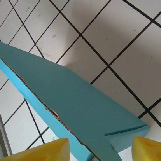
measured fingertip distance to the box located at (x=70, y=99) - 7 centimeters
